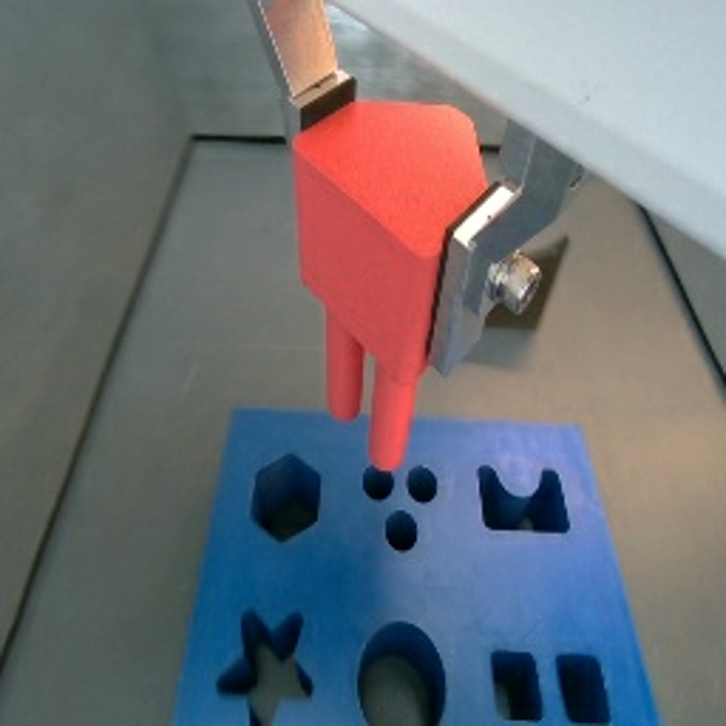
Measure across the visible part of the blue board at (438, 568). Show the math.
True size ~ 22.6 cm
Edge pixels: (205, 568), (616, 568)
Apparent size = 616 - 205 = 411 px
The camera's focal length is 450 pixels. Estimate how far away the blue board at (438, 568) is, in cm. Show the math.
Distance from the camera = focal length * true size / apparent size = 450 * 22.6 / 411 = 24.7 cm
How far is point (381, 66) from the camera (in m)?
0.530
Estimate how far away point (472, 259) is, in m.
0.105
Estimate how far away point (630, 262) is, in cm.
45.2
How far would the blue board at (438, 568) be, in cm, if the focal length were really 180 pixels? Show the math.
Distance from the camera = focal length * true size / apparent size = 180 * 22.6 / 411 = 9.9 cm
